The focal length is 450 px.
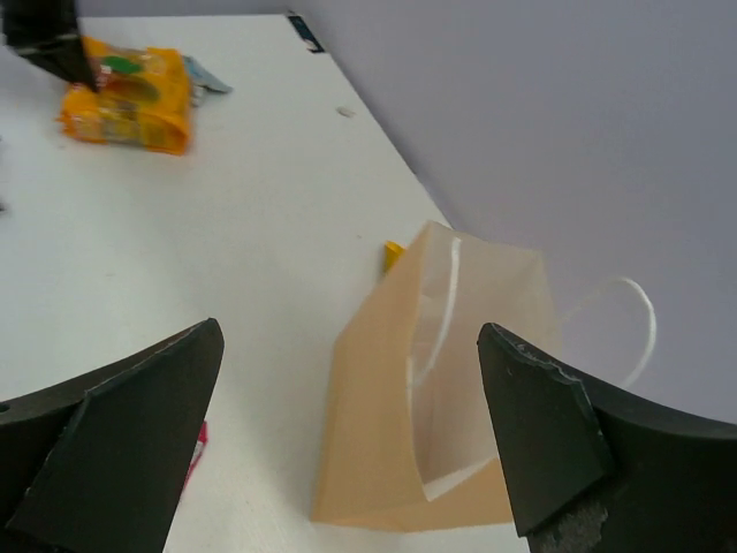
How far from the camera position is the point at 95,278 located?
515mm

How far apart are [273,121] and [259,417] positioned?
0.475m

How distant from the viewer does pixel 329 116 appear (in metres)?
0.787

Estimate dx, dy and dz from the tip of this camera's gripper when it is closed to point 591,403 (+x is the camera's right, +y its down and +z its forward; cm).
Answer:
(4.7, 0.5, -6.8)

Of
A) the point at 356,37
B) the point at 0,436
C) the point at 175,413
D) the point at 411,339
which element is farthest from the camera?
the point at 356,37

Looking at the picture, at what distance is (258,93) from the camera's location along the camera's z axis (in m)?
0.753

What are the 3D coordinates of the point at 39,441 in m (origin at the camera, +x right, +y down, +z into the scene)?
(-0.050, 0.024, 0.067)

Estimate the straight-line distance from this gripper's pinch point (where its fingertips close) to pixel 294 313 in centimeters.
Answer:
44.3

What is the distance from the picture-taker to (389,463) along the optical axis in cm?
31.3

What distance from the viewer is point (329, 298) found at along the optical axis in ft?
2.004

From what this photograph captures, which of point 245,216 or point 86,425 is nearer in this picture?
point 86,425

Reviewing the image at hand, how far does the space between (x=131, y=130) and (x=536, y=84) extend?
0.531 meters

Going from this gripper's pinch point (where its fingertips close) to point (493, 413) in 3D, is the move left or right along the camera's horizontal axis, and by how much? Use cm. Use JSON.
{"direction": "right", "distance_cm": 4.4}

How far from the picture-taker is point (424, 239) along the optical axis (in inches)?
14.46

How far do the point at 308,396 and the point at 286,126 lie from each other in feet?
1.467

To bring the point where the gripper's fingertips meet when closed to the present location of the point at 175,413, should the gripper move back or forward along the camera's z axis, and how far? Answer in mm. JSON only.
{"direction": "back", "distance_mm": 36}

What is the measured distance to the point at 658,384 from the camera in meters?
0.560

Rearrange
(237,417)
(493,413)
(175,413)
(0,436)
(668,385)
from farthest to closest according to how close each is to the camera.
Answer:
1. (668,385)
2. (237,417)
3. (493,413)
4. (175,413)
5. (0,436)

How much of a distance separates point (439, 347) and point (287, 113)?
581mm

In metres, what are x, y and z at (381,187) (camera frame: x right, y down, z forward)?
(0.021, -0.159, 0.748)

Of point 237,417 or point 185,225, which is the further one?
point 185,225

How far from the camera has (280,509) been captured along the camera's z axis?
0.468 m

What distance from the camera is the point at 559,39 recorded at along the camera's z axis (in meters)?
0.528

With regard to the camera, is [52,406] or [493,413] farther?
[493,413]

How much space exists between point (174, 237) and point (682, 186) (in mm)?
592

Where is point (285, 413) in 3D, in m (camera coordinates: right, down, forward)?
(-0.096, 0.149, 0.517)

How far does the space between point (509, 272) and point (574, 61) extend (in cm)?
29.9
